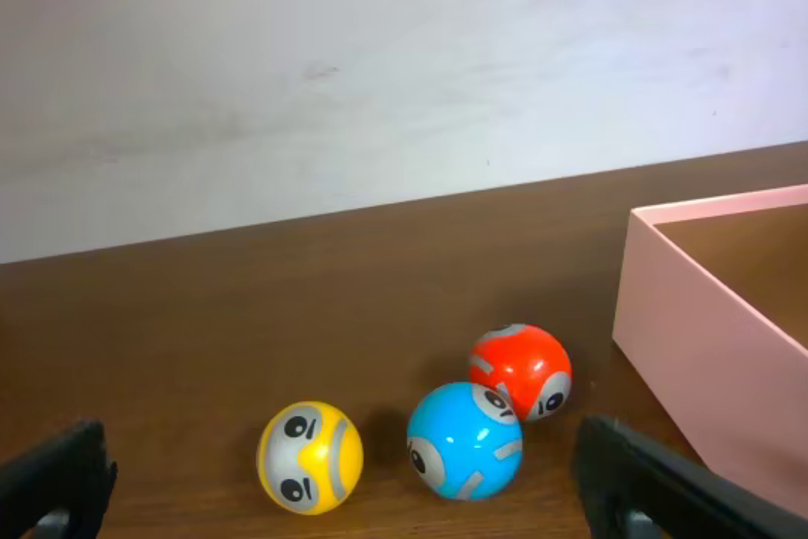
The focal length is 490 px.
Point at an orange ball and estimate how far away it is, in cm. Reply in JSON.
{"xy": [519, 364], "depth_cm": 27.2}
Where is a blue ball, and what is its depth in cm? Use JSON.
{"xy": [463, 440], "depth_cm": 23.3}
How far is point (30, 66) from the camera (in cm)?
55.2
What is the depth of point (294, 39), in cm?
53.3
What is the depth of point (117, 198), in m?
0.63
